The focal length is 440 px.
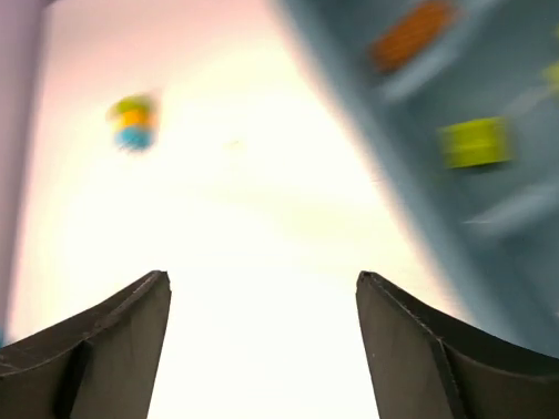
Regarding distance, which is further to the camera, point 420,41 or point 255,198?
point 255,198

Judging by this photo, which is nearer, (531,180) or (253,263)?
(531,180)

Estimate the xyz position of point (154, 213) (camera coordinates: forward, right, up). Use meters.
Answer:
(0.554, -0.160, -0.005)

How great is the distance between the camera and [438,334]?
0.292 ft

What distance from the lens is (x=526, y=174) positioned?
1.035 ft

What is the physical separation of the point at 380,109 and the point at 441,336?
242 mm

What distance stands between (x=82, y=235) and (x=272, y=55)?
0.39 m

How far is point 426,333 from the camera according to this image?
9.0cm

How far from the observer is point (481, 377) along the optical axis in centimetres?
6.4

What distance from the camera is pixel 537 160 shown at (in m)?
0.31

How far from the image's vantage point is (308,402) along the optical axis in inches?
15.89

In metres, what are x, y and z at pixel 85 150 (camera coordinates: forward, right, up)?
(0.659, -0.297, 0.091)

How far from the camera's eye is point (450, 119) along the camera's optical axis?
0.34 m

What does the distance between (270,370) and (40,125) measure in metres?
0.61

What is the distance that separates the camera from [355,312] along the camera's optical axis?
0.39 meters

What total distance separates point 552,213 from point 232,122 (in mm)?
328

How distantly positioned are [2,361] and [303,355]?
1.198ft

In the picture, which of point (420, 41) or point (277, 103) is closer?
point (420, 41)

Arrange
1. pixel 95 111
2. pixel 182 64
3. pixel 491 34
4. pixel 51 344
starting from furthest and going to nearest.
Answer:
pixel 95 111 → pixel 182 64 → pixel 491 34 → pixel 51 344

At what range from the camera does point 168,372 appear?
0.51m

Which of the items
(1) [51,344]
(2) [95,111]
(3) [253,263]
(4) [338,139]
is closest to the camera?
(1) [51,344]

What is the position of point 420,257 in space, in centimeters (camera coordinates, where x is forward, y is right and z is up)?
(36.0, 11.5, -3.9)

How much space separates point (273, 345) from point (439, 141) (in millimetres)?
245
